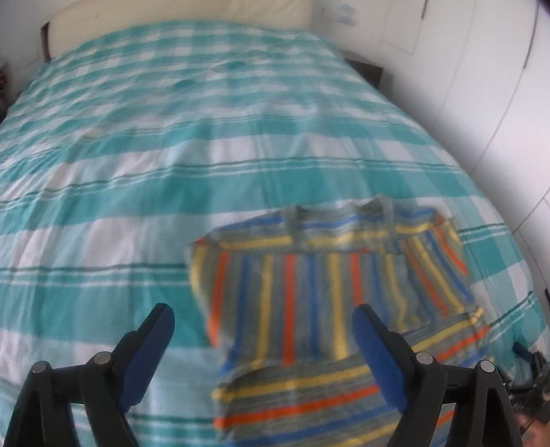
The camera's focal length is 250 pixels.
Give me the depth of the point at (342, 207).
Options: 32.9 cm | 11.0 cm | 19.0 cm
32.9 cm
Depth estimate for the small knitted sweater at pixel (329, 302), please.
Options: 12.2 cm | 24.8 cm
24.8 cm
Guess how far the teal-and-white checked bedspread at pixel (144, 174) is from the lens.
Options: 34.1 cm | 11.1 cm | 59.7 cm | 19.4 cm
34.1 cm
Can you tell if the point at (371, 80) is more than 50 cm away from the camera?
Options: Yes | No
Yes
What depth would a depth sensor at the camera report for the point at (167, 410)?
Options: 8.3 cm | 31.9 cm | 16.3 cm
16.3 cm
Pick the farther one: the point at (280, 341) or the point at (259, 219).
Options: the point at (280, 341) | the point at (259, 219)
the point at (259, 219)
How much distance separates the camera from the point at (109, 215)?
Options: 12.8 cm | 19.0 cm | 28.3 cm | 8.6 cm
28.3 cm
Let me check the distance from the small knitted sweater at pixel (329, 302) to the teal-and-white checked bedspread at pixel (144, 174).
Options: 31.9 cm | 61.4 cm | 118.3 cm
31.9 cm
